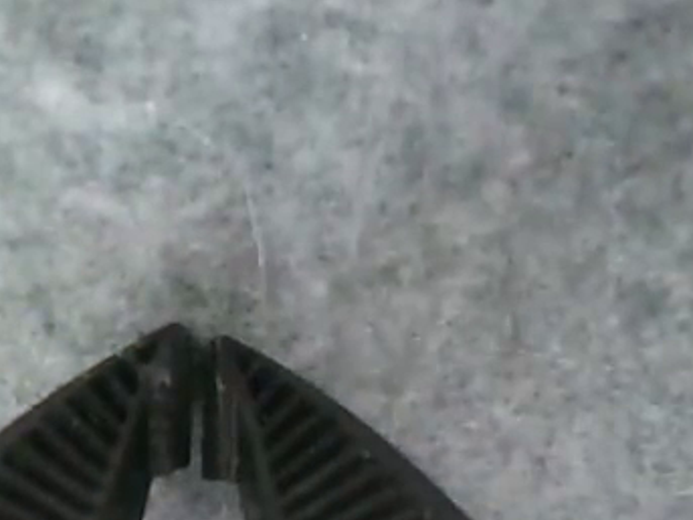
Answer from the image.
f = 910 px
(1) Where along the depth axis is the point at (x=49, y=47), counting from the camera?
A) 19.9cm
B) 10.3cm
C) 74.0cm
D) 38.3cm
Solution: B) 10.3cm
(2) What's the camera depth reading for the point at (x=209, y=417)?
A) 46.5cm
B) 23.2cm
C) 11.6cm
Solution: C) 11.6cm
(3) Guess how far the point at (x=172, y=310) is from the lens.
A) 11.5cm
B) 7.8cm
Solution: A) 11.5cm
(4) The point at (x=370, y=407) is how far from the camera?
A) 12.5cm
B) 8.8cm
Solution: A) 12.5cm
(5) How far is the point at (x=160, y=349) from where the picture was taken?
A) 1.9cm
B) 6.2cm
C) 3.4cm
D) 11.1cm
Solution: D) 11.1cm
(6) From where this photo was taken, how far away is the point at (x=582, y=177)?
A) 11.9cm
B) 41.0cm
C) 6.4cm
D) 22.1cm
Solution: A) 11.9cm
(7) I want to know how far the point at (x=209, y=417) is from the point at (x=582, y=177).
A) 2.6cm
B) 5.7cm
Solution: B) 5.7cm
